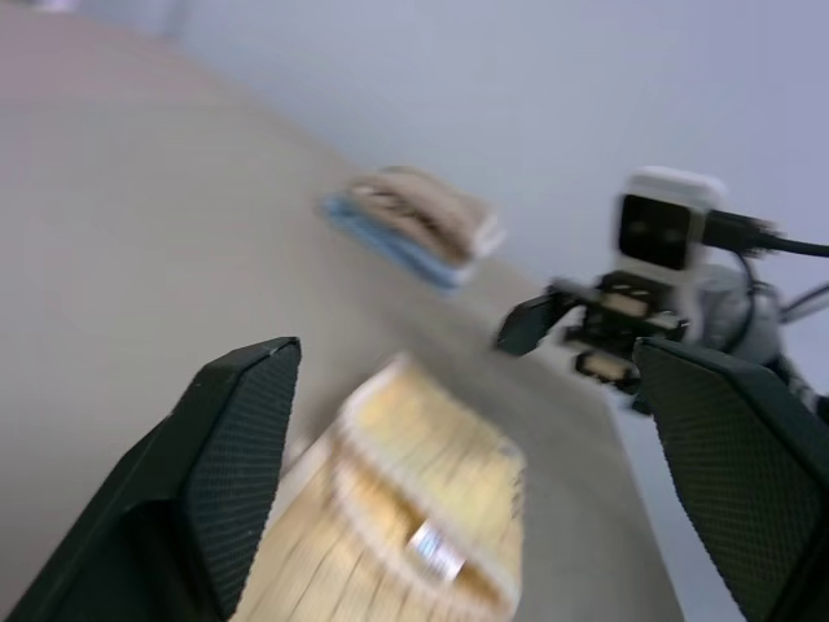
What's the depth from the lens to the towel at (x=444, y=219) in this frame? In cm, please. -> 46.5 cm.
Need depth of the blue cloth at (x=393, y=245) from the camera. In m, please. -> 0.490 m.
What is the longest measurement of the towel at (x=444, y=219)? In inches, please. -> 5.4 in.
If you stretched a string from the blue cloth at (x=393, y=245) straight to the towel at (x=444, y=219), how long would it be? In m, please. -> 0.058 m.
